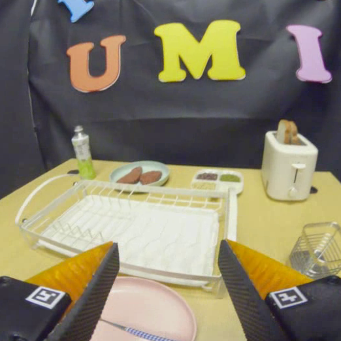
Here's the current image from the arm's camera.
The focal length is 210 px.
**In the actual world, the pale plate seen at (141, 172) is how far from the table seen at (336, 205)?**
66.0 centimeters

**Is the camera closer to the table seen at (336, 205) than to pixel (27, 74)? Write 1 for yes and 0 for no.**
1

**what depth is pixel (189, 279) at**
24.6 centimeters

